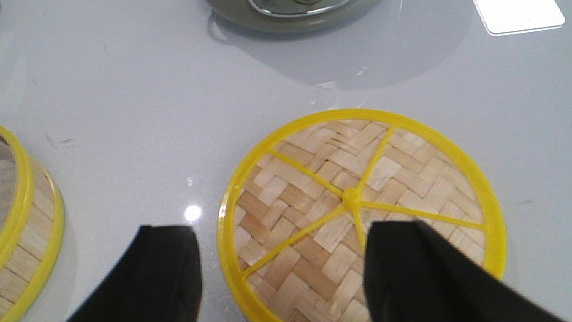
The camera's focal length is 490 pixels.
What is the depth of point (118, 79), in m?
0.560
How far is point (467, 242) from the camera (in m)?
0.365
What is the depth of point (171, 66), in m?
0.562
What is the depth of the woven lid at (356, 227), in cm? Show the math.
Actual size: about 22.1 cm
Endpoints: (246, 315), (458, 148)
Size in pixels = sqrt((458 - 246)^2 + (315 - 148)^2) = 270 px
Depth = focal length * actual size / size in pixels = 490 * 22.1 / 270 = 40.1 cm
